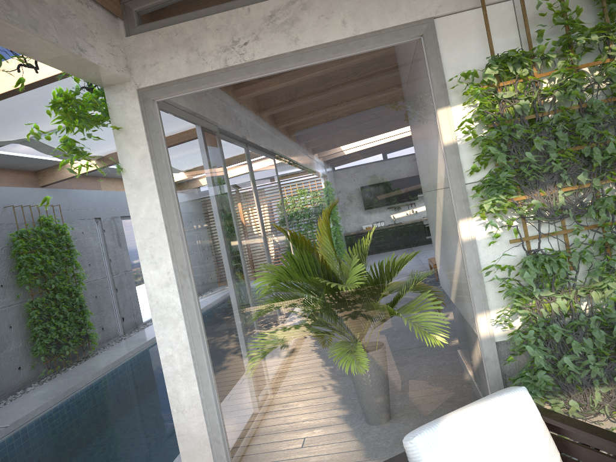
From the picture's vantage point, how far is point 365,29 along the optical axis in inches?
121

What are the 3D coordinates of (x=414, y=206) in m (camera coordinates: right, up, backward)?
(0.63, 0.15, -3.16)

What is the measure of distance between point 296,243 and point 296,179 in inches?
15.3

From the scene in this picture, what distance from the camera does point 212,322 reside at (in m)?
3.36

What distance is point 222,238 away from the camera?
332 cm

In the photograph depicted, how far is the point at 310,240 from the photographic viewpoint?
10.7 feet

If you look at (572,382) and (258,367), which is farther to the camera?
(258,367)

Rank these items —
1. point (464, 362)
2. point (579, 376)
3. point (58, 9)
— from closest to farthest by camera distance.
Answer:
1. point (58, 9)
2. point (579, 376)
3. point (464, 362)

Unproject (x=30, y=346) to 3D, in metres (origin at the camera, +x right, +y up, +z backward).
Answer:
(-4.26, -1.77, -8.18)

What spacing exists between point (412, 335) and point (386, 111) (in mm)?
1345

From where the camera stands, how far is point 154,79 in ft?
10.7

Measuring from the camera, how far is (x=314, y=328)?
327 centimetres

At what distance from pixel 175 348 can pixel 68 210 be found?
24.8ft

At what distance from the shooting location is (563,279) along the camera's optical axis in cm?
291

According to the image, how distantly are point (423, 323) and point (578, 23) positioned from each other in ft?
6.02

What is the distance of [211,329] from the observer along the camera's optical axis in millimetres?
3363

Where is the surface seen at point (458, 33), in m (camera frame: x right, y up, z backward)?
(0.86, 1.13, -3.05)

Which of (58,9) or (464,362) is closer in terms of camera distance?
(58,9)

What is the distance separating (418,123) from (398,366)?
4.76 feet

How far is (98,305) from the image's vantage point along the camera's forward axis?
10.2 metres

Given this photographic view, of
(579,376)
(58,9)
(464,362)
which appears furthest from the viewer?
(464,362)

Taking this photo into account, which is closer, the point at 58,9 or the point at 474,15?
the point at 58,9

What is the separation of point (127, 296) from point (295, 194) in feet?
30.1
